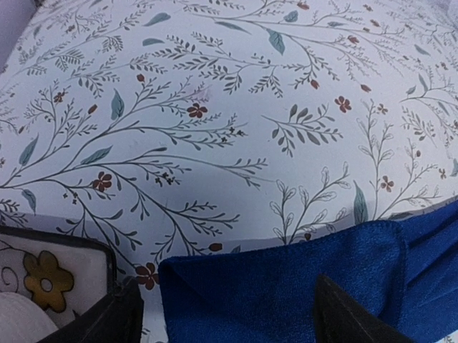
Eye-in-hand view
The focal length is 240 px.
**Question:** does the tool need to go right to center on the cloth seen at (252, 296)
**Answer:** Yes

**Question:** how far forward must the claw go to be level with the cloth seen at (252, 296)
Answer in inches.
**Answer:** Roughly 1.0 in.

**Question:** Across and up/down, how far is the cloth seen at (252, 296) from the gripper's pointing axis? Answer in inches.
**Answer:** 0.6 in right, then 1.7 in down.

